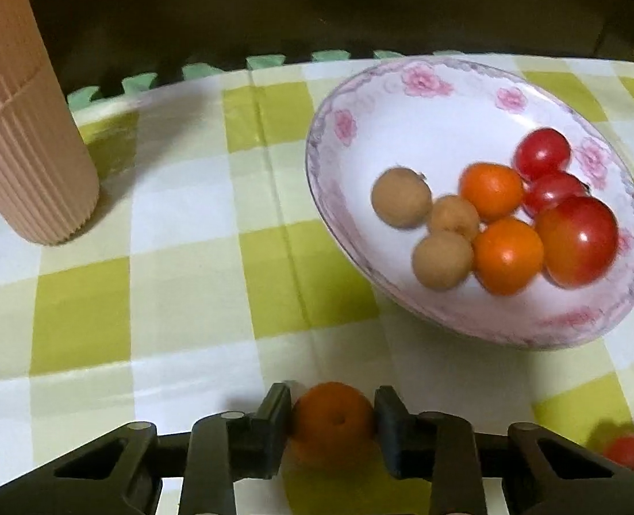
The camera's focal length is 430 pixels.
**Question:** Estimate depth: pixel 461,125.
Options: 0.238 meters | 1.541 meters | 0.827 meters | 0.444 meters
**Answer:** 0.238 meters

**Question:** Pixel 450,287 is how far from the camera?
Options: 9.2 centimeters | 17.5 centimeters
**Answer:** 17.5 centimeters

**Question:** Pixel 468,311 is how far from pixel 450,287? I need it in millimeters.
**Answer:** 13 millimeters

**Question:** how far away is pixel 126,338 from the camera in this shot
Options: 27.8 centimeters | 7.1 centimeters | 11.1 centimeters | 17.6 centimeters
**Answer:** 17.6 centimeters

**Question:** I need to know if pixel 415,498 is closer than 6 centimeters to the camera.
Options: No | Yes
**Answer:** No

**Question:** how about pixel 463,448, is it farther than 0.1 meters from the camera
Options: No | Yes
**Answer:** No

